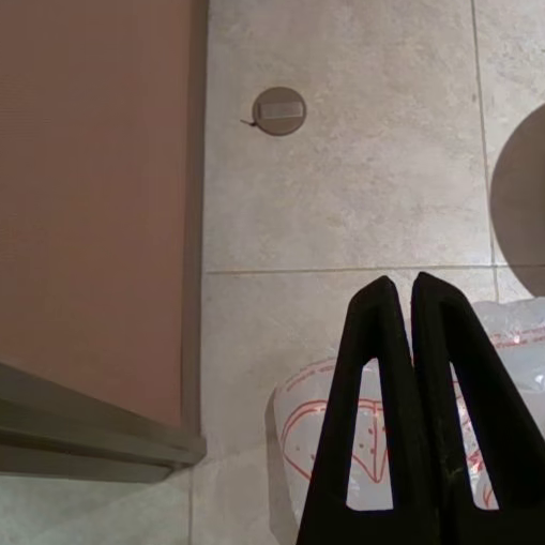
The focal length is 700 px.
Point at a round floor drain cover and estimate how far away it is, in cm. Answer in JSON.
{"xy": [278, 108], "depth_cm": 74.7}
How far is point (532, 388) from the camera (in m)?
0.579
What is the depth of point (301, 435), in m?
0.552
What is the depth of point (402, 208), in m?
0.720
